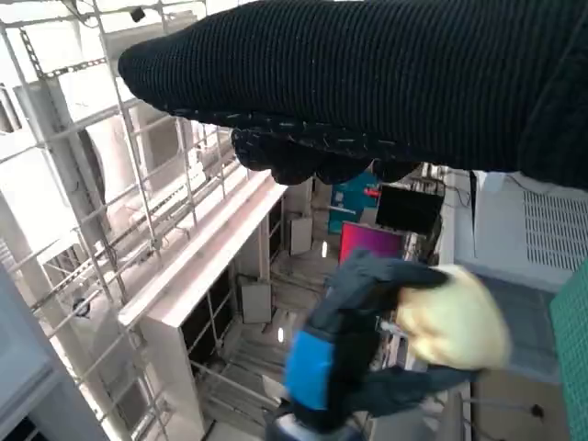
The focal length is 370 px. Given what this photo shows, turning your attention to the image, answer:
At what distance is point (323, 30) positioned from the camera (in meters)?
0.110

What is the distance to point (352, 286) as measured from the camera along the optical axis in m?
0.217

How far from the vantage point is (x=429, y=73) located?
0.101 m

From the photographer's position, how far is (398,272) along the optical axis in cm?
20.7

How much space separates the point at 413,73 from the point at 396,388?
193 mm

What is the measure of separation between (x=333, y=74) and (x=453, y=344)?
153 mm

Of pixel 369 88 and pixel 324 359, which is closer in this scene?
pixel 369 88

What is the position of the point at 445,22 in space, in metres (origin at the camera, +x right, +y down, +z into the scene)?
(0.041, -0.053, 0.098)

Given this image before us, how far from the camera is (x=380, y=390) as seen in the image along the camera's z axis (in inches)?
9.06

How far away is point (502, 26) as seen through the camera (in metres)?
0.092

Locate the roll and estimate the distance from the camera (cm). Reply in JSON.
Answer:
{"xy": [455, 322], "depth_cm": 19.3}

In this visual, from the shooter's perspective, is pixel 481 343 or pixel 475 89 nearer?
pixel 475 89

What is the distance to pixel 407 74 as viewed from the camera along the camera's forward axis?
0.341 ft

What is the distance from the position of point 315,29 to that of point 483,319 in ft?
0.534

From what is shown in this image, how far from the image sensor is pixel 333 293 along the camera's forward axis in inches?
8.77

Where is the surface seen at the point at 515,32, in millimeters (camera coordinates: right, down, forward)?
(55, -46, 90)
